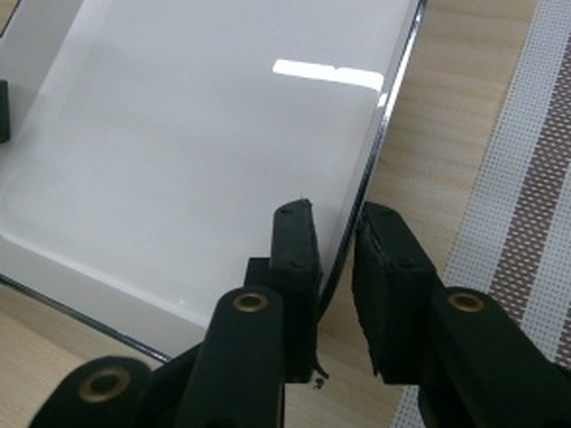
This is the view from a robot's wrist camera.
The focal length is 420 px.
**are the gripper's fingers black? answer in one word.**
yes

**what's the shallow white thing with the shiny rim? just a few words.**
a white tray

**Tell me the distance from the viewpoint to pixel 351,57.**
0.125 m.

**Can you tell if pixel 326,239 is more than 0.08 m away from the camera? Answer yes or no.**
Yes.

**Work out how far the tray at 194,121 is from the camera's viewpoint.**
0.138 m.

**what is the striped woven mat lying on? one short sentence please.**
the striped mat is on a light wooden surface.

